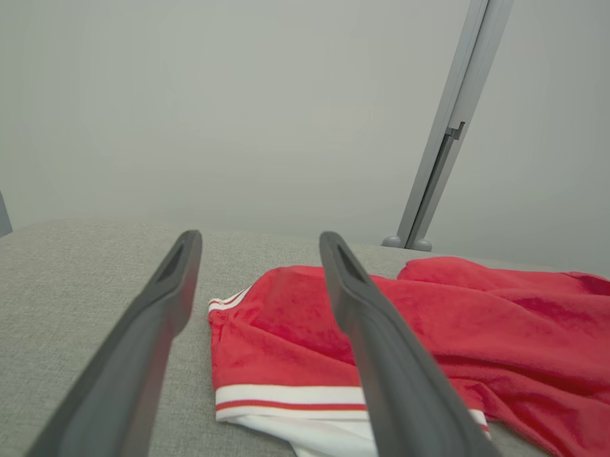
(1) Which is nearest the camera out of the spot at pixel [205, 152] and the spot at pixel [509, 364]?
[A] the spot at pixel [205, 152]
[B] the spot at pixel [509, 364]
Solution: B
(2) Which is nearest the camera out of the spot at pixel [168, 190] and the spot at pixel [496, 65]?
[A] the spot at pixel [496, 65]
[B] the spot at pixel [168, 190]
Solution: A
(3) What's the depth to the spot at pixel [0, 193]?
[A] 1146 millimetres
[B] 691 millimetres
Solution: B
(4) Distance of the spot at pixel [307, 132] from the lens?
[A] 631 millimetres
[B] 306 millimetres
[C] 148 millimetres
Solution: A
(5) i need the depth for the spot at pixel [103, 148]
[A] 299 millimetres
[B] 640 millimetres
[C] 1370 millimetres
Solution: B
(6) Using depth, how far is the spot at pixel [496, 65] from the spot at pixel [307, 132]?
[A] 360 millimetres
[B] 709 millimetres
Solution: A
